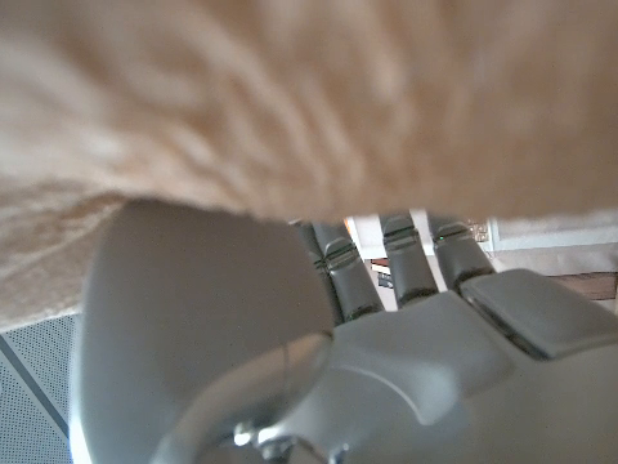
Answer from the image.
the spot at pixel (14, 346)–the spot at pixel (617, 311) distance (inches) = 69.9
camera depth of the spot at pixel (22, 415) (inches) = 41.3
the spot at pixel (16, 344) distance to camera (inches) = 44.0
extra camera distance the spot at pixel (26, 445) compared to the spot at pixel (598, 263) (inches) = 21.3
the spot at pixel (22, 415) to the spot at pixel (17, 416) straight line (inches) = 0.7
